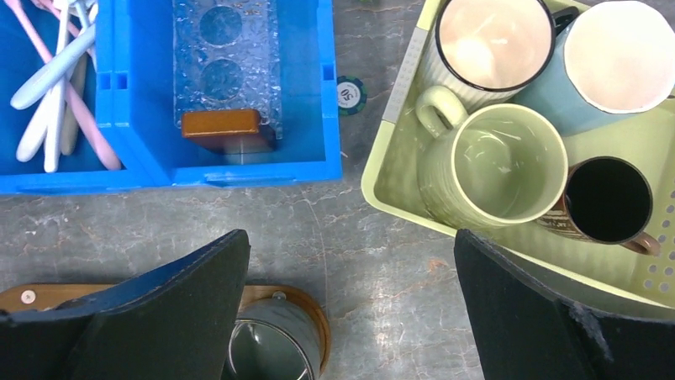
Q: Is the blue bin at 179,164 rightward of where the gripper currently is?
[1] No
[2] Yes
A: 1
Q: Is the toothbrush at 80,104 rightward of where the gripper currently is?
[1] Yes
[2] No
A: 2
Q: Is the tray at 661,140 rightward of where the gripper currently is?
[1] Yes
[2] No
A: 1
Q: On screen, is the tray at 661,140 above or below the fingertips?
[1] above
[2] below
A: 1
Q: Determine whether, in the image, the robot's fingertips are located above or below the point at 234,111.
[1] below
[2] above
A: 1
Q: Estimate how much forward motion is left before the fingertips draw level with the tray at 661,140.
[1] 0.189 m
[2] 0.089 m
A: 1
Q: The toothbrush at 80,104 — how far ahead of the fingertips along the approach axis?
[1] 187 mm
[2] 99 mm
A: 1
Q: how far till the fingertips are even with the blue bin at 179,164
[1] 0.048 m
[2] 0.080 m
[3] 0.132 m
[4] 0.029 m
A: 3
